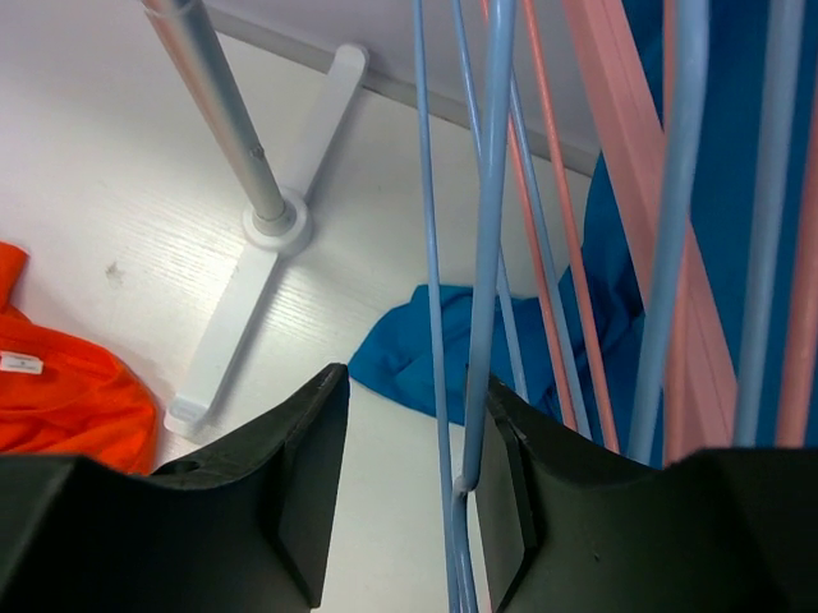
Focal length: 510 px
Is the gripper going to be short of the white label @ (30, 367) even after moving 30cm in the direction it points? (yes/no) no
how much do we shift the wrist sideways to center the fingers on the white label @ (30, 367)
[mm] left: 289mm
